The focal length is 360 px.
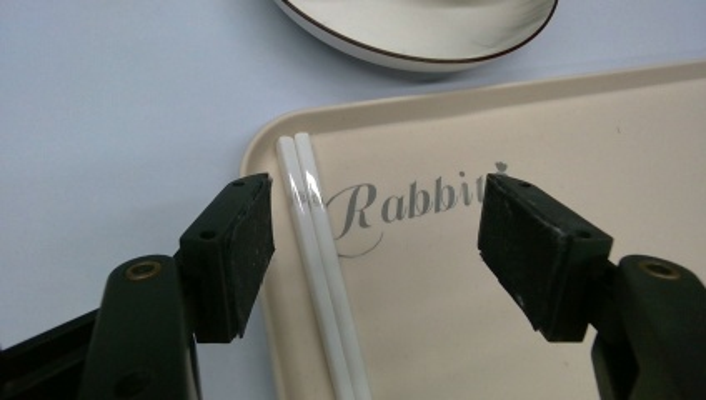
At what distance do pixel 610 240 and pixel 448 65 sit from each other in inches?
4.72

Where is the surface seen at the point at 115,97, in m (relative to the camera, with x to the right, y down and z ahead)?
(-0.109, -0.047, 0.164)

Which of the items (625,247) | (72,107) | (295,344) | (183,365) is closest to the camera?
(183,365)

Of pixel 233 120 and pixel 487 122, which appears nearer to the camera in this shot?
pixel 233 120

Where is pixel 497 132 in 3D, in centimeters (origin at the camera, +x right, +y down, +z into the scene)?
(7.6, -3.6, 19.2)

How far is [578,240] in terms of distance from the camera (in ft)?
0.23

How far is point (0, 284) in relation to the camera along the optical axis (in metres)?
0.13

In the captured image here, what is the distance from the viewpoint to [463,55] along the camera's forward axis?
0.20 m

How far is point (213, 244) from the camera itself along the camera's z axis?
2.72 inches

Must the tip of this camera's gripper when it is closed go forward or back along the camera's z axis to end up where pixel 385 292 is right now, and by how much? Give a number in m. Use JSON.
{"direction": "forward", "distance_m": 0.040}

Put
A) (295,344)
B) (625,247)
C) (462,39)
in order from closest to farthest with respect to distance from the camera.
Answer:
(295,344)
(625,247)
(462,39)

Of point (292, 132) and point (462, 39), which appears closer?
point (292, 132)

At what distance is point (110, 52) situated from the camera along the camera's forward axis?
6.77 inches

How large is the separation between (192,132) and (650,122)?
258mm

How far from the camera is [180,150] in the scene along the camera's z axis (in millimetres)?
161

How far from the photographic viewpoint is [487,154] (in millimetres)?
185

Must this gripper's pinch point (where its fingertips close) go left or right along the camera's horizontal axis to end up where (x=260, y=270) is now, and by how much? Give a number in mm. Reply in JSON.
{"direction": "left", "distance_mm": 33}

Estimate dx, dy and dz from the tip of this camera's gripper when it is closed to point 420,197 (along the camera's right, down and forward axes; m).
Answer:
(0.022, -0.003, 0.058)

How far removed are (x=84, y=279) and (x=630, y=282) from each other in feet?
0.55

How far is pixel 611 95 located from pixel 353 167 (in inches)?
6.76

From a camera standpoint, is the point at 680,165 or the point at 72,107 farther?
the point at 680,165

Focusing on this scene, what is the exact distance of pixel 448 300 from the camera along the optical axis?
0.15 m

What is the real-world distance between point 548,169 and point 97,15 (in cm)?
24.2

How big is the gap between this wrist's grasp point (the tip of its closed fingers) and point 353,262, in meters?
0.05

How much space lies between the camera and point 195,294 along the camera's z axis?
0.236 ft

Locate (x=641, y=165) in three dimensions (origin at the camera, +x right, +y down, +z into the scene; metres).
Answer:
(0.163, -0.019, 0.202)

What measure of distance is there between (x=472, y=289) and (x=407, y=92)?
10.6 centimetres
